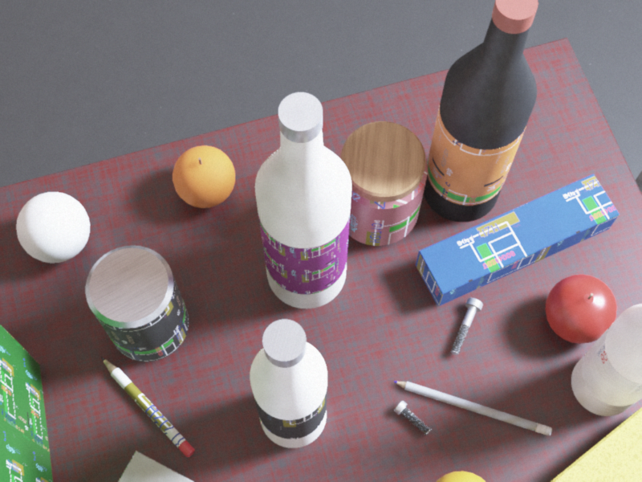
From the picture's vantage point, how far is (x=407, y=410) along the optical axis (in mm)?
874

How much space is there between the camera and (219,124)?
2027 millimetres

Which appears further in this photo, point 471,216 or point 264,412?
point 471,216

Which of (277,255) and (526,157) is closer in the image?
(277,255)

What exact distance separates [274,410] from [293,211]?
0.15m

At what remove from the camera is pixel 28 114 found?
2036mm

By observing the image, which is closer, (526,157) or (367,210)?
(367,210)

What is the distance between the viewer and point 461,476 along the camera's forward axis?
813mm

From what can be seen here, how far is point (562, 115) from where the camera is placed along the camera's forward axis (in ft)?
3.28

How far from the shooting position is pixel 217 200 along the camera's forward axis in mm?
929

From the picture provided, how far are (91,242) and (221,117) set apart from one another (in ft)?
3.67

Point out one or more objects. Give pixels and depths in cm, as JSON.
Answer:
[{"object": "bottle", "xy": [482, 117], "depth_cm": 77.7}, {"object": "box", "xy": [515, 239], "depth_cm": 90.7}]

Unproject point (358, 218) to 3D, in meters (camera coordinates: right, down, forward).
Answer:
(0.034, -0.021, 0.892)

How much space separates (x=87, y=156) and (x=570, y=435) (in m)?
1.37

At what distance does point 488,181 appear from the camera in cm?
87.5

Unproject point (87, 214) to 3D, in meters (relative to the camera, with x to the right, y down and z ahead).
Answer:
(-0.222, -0.025, 0.920)

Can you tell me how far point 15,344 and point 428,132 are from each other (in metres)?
0.45

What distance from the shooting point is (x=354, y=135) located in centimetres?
86.6
